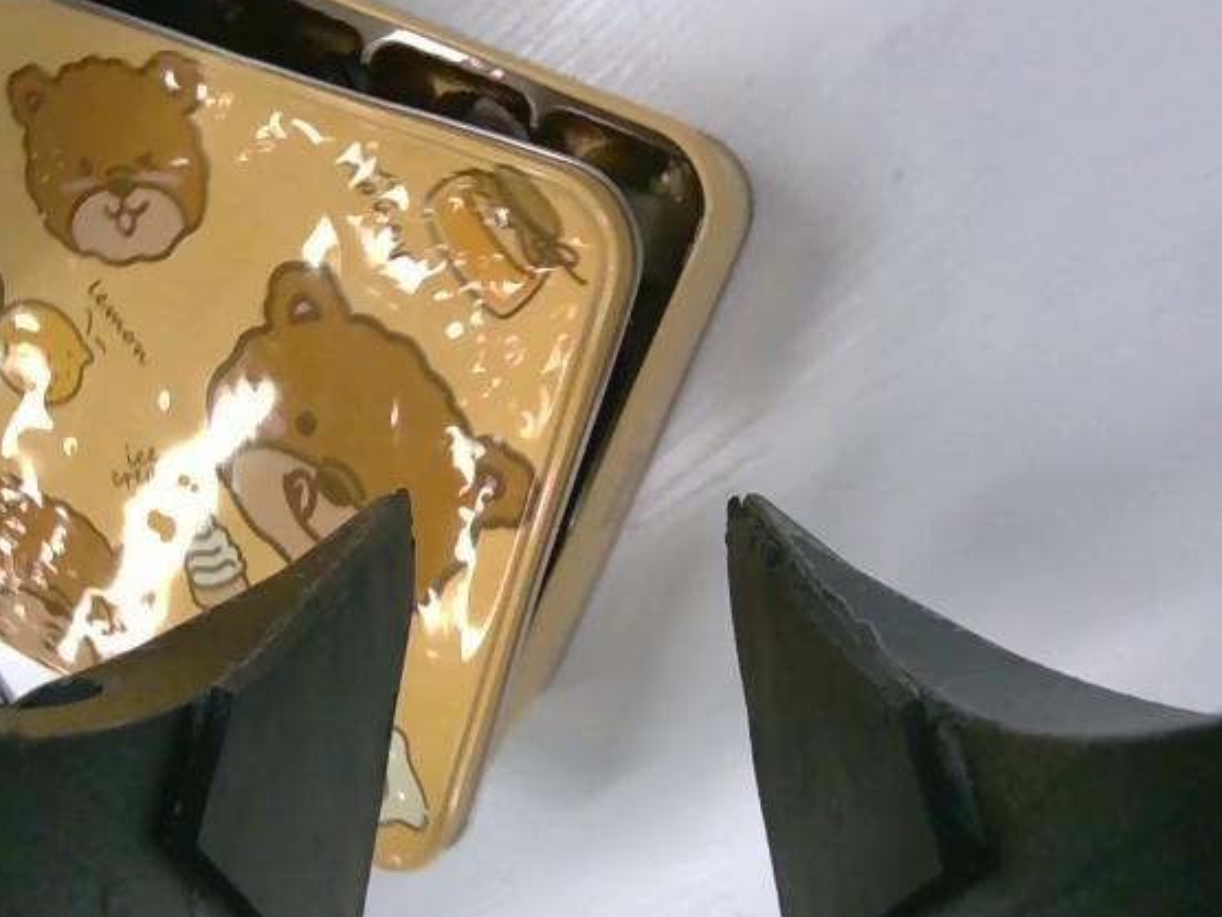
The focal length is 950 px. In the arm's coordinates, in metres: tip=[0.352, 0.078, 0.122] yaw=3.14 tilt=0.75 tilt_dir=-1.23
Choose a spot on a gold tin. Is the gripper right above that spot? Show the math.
Gold tin: pixel (346, 258)
Going straight down, the gripper lands at: (705, 388)
Error right in the picture ≈ -0.072 m
Error up in the picture ≈ 0.037 m
Picture right, in the arm's axes = (cos(yaw), sin(yaw)) = (cos(3.14), sin(3.14)) = (-1.000, 0.002)
Picture up, in the arm's axes = (-sin(yaw), cos(yaw)) = (-0.002, -1.000)
Move = error right · picture right + error up · picture up = -0.072 · (-1.000, 0.002) + 0.037 · (-0.002, -1.000) = (0.072, -0.037) m
Target = tip + move = (0.352, 0.078) + (0.072, -0.037) = (0.424, 0.041) m
Length of the move = √(0.072² + (-0.037)²) = 0.081 m
Lined up (within 0.02 m)? 0.081 ≥ 0.02, so no
